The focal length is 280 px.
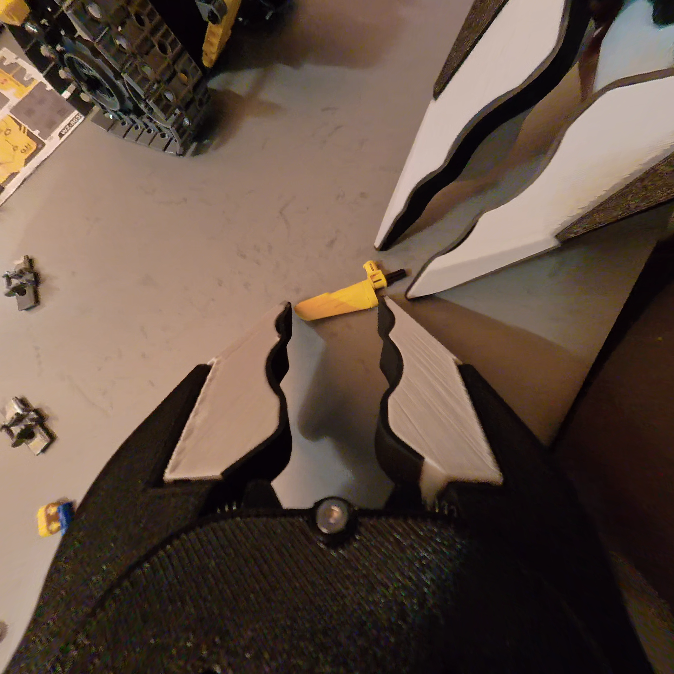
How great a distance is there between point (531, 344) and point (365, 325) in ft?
0.267

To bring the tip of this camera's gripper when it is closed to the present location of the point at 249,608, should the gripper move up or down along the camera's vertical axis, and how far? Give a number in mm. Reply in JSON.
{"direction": "down", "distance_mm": 54}

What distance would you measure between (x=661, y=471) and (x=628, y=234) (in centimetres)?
11.4

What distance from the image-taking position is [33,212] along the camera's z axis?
19.7 cm

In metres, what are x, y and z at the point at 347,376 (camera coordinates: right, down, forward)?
(0.005, 0.021, 0.147)

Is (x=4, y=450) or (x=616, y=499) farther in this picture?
(x=4, y=450)

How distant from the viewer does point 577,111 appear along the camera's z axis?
8.3cm

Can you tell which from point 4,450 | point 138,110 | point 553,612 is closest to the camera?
point 553,612

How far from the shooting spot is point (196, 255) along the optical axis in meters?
0.174

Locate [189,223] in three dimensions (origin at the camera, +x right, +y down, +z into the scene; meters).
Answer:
(-0.093, -0.072, 0.179)

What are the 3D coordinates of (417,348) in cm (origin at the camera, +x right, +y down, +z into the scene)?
(2.9, 0.4, 10.2)

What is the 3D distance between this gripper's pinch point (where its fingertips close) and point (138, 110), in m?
0.201

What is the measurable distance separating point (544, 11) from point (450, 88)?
0.030 meters

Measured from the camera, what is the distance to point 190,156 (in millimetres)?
190

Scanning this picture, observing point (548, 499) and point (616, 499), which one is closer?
point (548, 499)

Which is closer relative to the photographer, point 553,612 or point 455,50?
point 553,612

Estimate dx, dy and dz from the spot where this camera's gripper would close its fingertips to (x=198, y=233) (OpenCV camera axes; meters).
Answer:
(-0.086, -0.050, 0.024)

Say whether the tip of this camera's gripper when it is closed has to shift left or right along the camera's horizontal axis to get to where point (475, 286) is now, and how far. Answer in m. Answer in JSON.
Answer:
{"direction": "right", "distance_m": 0.072}

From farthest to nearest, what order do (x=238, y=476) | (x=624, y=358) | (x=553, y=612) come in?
(x=624, y=358)
(x=238, y=476)
(x=553, y=612)

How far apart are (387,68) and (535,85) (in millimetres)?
132

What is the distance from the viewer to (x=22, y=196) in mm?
201

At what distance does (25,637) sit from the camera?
0.125 m

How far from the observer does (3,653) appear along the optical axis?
0.140m

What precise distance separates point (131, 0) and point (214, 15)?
37 millimetres

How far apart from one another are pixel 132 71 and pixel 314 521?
213 mm

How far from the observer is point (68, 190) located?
197 millimetres

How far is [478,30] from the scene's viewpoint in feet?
0.318
